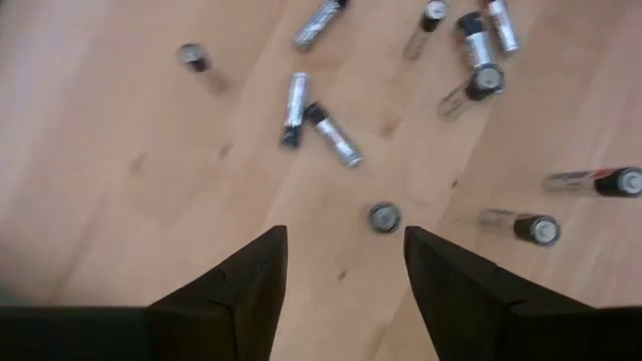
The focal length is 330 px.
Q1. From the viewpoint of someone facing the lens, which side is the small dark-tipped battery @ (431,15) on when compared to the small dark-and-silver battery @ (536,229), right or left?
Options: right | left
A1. right

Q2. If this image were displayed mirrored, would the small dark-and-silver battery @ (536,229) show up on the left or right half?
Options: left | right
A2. left

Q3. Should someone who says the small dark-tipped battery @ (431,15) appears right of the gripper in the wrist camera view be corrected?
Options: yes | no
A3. no

